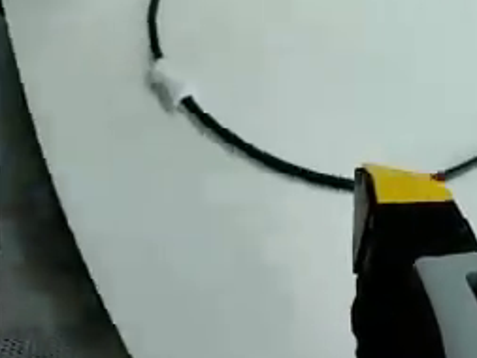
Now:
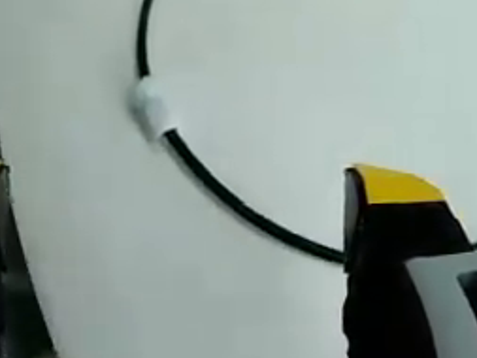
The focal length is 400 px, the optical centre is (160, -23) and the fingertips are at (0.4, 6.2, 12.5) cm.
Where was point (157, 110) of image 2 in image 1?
[173, 83]
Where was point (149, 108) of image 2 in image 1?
[166, 83]
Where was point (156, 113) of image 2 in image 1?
[172, 86]
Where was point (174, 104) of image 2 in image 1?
[187, 78]
